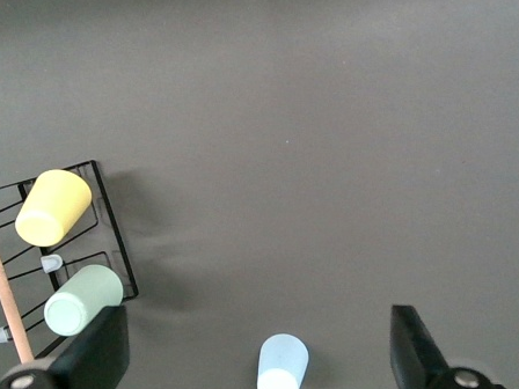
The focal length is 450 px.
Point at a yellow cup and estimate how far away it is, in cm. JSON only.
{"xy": [59, 197], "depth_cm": 57.8}
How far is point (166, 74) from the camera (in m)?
0.663
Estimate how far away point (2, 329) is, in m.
0.592
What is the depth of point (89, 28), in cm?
66.6
